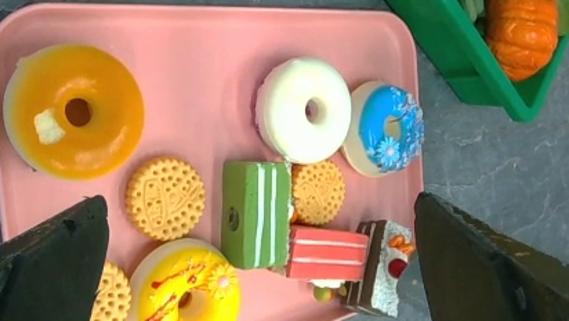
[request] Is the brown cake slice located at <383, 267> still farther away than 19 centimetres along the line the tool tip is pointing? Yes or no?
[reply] No
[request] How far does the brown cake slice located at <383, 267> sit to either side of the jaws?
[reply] Right: 8.3 centimetres
